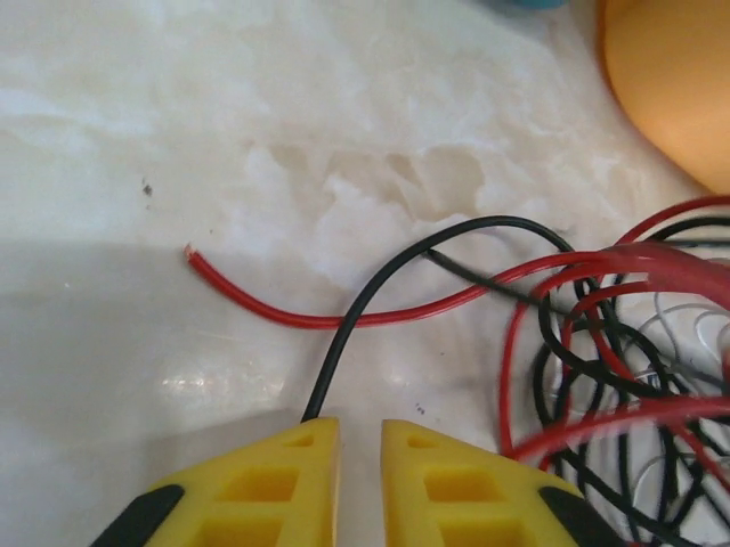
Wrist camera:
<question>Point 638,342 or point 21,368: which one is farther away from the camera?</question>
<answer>point 638,342</answer>
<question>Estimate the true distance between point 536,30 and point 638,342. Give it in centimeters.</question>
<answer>13.3</answer>
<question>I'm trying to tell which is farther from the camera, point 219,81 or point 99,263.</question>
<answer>point 219,81</answer>
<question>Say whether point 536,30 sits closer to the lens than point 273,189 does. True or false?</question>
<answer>false</answer>
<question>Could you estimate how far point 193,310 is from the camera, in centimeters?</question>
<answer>9.8</answer>
